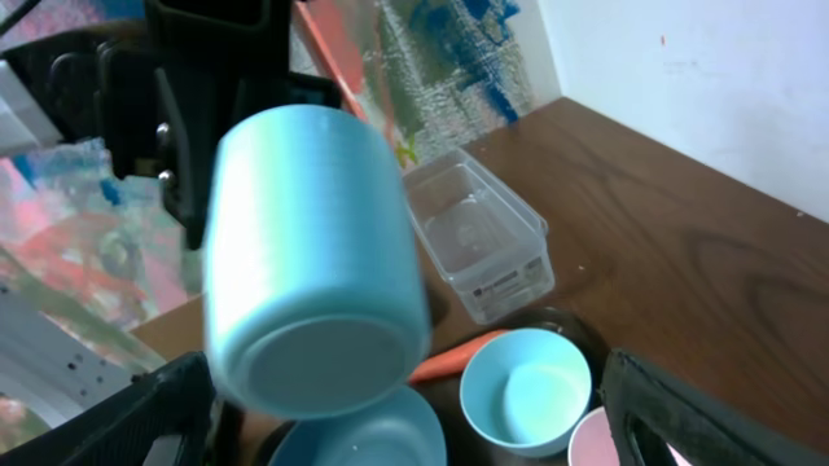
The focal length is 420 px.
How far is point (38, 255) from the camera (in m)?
0.929
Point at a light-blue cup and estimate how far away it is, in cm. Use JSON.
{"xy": [317, 311], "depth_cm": 9.7}
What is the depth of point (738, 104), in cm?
46.8
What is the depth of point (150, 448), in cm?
6.7
